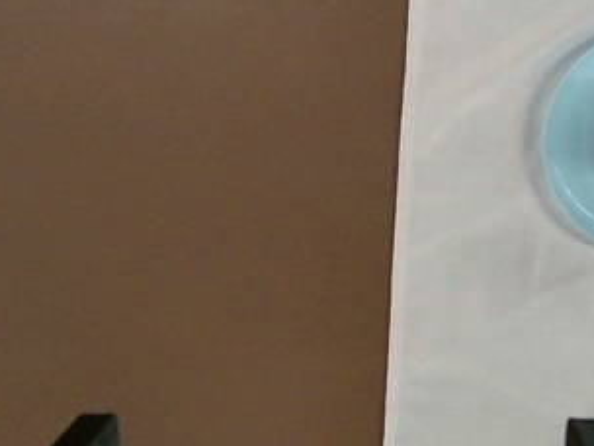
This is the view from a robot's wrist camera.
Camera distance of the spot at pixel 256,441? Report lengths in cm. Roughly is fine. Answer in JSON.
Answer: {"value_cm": 70}
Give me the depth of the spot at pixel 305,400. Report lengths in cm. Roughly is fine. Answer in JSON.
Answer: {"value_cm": 68}
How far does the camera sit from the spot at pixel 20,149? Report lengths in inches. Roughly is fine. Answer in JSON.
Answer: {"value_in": 26}
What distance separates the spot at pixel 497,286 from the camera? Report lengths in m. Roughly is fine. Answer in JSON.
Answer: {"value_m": 0.63}
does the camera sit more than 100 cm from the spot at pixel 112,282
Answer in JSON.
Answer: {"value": false}
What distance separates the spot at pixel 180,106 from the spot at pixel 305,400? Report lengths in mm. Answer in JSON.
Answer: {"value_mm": 275}
